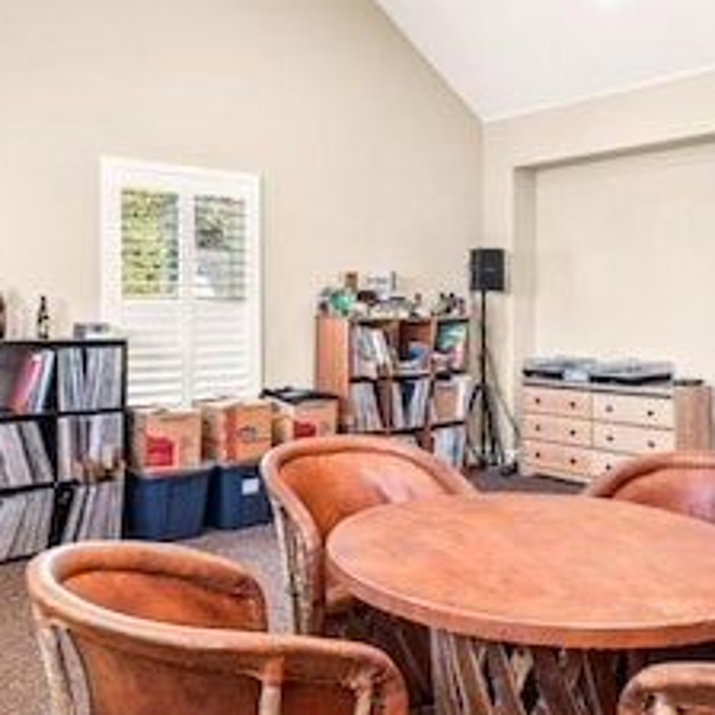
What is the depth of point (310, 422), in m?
5.488
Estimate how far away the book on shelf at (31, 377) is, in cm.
449.2
